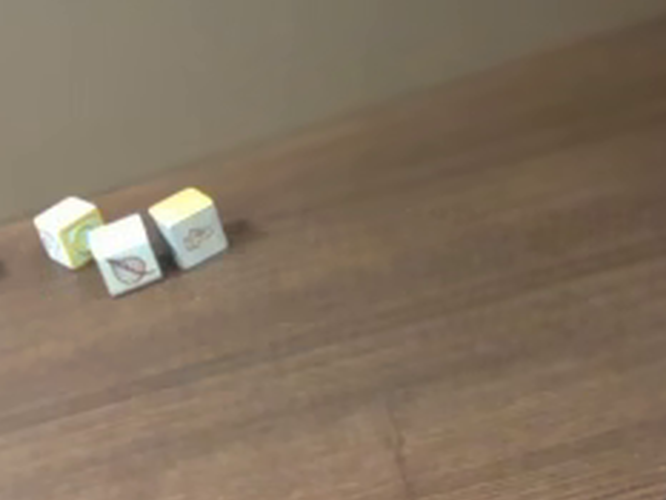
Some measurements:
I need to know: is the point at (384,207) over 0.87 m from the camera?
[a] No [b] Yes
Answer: a
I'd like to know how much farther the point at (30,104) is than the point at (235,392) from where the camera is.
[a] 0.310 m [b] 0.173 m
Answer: b
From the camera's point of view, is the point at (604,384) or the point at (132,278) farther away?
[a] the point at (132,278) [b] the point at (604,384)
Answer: a
